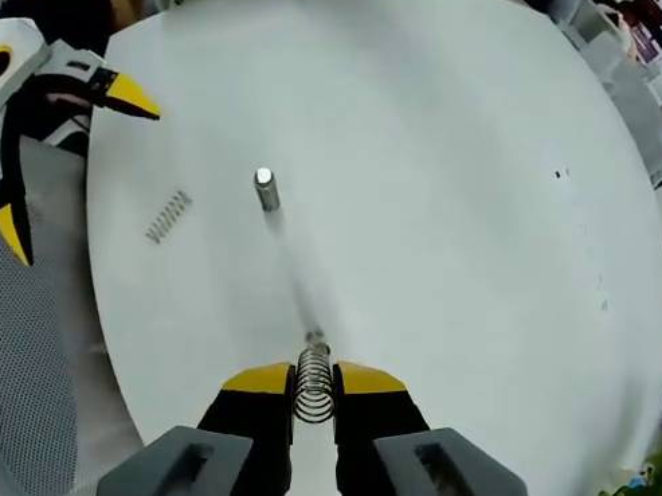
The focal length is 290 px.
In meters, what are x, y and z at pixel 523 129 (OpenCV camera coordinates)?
(0.272, -0.159, 0.306)

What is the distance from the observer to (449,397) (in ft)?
0.73

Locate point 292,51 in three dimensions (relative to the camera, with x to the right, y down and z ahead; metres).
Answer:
(-0.042, -0.239, 0.286)

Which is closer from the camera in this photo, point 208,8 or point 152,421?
point 152,421

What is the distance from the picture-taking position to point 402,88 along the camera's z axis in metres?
0.29

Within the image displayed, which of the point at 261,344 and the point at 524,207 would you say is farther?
the point at 524,207

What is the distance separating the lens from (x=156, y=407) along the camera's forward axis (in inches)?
7.48

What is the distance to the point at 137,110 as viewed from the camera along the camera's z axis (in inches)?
5.83

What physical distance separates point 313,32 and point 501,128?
0.28 m

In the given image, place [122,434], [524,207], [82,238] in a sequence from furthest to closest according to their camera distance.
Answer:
[524,207] → [82,238] → [122,434]

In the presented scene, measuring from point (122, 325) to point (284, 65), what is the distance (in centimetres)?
32.6

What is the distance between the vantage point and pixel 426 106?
287 millimetres

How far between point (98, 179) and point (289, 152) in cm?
21.4

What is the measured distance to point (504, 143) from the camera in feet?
0.96

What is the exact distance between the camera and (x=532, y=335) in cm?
24.4

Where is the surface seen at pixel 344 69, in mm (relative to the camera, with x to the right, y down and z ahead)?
(20, -208, 287)

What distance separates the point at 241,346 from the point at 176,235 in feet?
0.36

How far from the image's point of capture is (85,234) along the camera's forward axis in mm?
225

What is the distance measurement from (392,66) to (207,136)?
0.776 feet

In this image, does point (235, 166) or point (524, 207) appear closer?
point (235, 166)

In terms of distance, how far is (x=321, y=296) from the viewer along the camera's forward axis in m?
0.23

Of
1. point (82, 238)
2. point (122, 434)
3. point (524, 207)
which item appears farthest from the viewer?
point (524, 207)

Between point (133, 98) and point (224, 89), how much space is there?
0.14 meters
